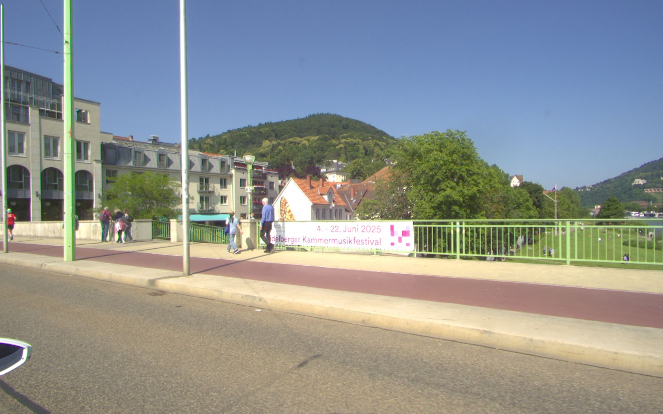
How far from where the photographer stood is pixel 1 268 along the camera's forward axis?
1087cm

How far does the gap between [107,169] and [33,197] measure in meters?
8.35

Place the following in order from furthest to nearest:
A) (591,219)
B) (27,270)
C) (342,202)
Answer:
(342,202) → (27,270) → (591,219)

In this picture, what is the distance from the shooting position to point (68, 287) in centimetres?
758

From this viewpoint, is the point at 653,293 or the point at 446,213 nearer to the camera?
the point at 653,293

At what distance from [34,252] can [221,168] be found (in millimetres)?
41809

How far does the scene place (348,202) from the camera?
6721 centimetres

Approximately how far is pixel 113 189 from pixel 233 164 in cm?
2097

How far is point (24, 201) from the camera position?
3930 cm

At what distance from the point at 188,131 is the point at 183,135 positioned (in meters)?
0.18

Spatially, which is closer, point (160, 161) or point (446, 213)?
point (446, 213)

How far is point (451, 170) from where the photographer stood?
28.5 meters

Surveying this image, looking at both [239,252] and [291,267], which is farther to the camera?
[239,252]

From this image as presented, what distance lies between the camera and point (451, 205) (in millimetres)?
27895

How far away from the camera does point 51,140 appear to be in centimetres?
3731

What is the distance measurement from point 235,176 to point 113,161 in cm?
1695

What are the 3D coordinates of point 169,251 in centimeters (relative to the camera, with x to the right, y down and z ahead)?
(-608, 138, 1272)

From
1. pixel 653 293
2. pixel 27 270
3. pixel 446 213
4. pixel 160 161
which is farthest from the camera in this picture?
pixel 160 161

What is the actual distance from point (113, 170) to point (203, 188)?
13.2 m

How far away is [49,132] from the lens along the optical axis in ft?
120

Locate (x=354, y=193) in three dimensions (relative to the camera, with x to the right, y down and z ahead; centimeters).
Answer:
(453, -377, 6789)

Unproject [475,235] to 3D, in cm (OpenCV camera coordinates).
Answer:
(1250, 182, 2954)

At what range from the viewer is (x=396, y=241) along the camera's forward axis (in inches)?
396
